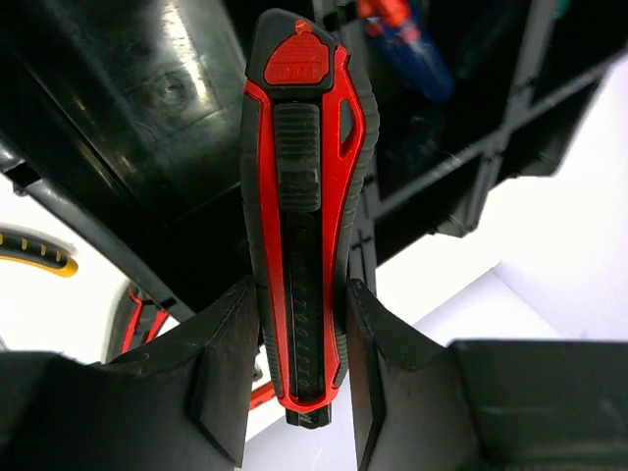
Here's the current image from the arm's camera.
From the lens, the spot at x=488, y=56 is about 225 mm away.
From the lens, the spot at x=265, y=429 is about 736 mm away.
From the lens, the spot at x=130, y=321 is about 277 mm away.
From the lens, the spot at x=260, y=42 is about 100 mm away.
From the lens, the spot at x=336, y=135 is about 106 mm away.
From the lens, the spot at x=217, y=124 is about 220 mm away.
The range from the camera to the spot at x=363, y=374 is 84 mm.
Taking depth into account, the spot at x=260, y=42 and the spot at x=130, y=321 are 242 mm apart.
